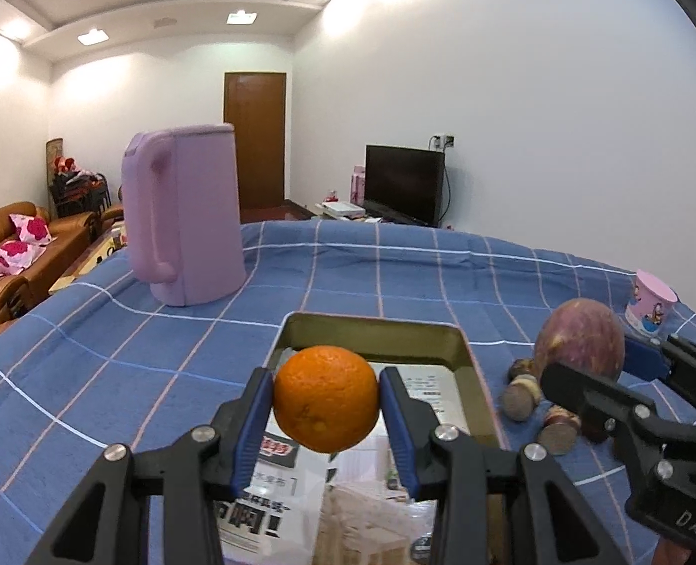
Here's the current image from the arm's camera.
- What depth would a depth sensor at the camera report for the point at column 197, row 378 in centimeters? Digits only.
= 22.2
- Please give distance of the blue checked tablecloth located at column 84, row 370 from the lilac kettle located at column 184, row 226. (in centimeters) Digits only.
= 19.0
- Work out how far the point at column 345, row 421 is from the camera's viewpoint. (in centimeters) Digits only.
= 10.3
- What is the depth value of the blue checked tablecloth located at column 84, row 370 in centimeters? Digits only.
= 19.8
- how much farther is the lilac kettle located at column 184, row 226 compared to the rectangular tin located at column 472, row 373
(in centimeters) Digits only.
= 9.8
